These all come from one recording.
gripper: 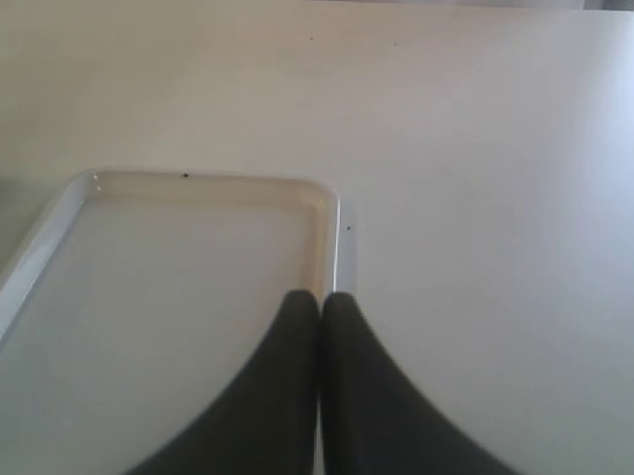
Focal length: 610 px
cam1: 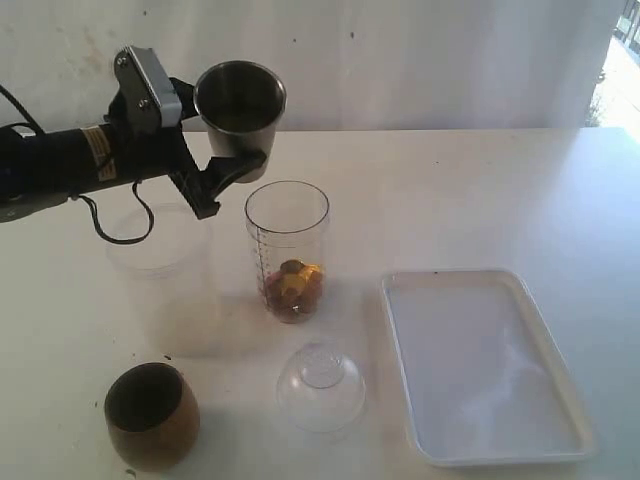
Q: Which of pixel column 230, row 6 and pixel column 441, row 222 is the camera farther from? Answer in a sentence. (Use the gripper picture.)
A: Depth comparison of pixel column 230, row 6 and pixel column 441, row 222: the farther is pixel column 230, row 6.
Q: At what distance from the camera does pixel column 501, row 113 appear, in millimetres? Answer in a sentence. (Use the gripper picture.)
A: Relative to the camera, pixel column 501, row 113 sits at a depth of 512 mm.
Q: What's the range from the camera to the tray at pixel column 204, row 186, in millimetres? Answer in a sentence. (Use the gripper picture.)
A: The camera depth at the tray at pixel column 204, row 186 is 410 mm.
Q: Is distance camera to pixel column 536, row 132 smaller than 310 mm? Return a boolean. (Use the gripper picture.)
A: false
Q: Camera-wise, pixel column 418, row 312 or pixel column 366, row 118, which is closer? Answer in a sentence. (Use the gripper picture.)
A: Of pixel column 418, row 312 and pixel column 366, row 118, the one in front from the camera's view is pixel column 418, row 312.
